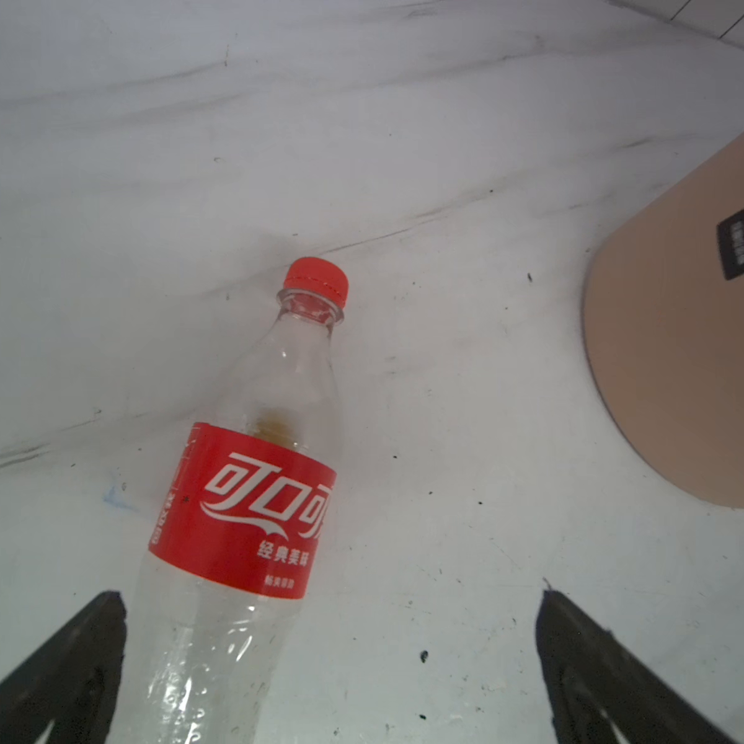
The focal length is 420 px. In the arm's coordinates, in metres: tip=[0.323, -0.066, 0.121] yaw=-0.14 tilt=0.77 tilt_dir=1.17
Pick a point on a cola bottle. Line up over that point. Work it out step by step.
Cola bottle: at (239, 514)
Spot straight below the gripper: (275, 570)
Offset right in the picture ≈ -0.013 m
Offset up in the picture ≈ 0.018 m
Picture right, in the arm's axes = (cos(yaw), sin(yaw)) = (cos(-0.14), sin(-0.14)) = (0.990, -0.140)
Picture up, in the arm's axes = (-sin(yaw), cos(yaw)) = (0.140, 0.990)
Move = offset right × picture right + offset up × picture up = -0.013 × (0.990, -0.140) + 0.018 × (0.140, 0.990) = (-0.010, 0.020) m
Target = tip + move = (0.323, -0.066) + (-0.010, 0.020) = (0.313, -0.046) m
Distance to move = √((-0.010)² + 0.020²) = 0.022 m
Lined up before moving (within 0.02 m)? 0.022 ≥ 0.02, so no
